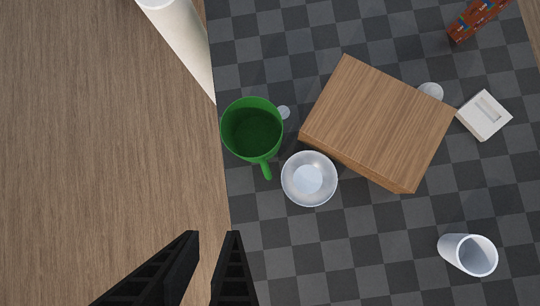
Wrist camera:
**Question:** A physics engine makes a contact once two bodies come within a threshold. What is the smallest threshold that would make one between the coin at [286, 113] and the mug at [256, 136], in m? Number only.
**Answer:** 0.010

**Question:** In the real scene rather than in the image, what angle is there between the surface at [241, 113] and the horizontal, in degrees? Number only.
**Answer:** 87

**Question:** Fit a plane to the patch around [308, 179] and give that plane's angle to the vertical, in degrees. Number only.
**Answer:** 90

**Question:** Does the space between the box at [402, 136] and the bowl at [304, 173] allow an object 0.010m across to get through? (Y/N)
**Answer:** N

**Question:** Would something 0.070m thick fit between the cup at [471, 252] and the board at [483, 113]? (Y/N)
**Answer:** Y

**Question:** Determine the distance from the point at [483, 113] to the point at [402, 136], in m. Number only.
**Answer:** 0.170

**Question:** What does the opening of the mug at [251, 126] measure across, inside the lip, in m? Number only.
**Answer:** 0.083

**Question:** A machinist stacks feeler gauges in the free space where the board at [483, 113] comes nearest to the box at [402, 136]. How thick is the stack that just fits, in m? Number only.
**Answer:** 0.035

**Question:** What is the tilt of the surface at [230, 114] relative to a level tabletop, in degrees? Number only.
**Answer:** 89

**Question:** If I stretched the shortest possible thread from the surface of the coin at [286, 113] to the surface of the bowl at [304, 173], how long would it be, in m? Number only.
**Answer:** 0.067

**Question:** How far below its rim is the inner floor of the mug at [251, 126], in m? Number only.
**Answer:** 0.082

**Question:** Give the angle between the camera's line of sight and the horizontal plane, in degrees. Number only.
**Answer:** 81

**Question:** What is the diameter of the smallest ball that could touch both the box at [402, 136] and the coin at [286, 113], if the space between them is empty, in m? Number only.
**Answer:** 0.031

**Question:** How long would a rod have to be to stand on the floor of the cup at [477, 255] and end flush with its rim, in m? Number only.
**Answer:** 0.053

